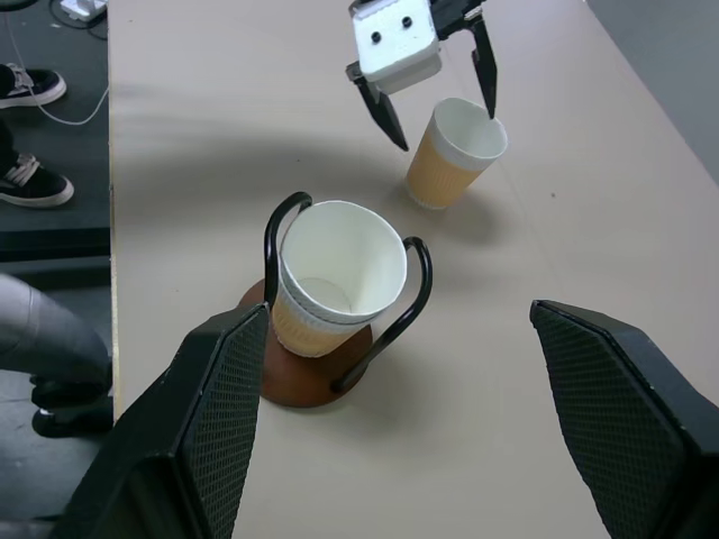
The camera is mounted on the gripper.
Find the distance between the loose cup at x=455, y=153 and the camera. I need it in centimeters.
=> Approximately 37.3 centimeters.
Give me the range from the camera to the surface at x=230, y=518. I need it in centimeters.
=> Approximately 7.5 centimeters.
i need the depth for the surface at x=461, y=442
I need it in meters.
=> Approximately 0.334 meters.
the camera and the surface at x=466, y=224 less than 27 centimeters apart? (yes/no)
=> No.
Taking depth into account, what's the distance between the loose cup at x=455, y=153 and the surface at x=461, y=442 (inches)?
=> Approximately 9.2 inches.
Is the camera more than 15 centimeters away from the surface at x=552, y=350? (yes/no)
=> No.
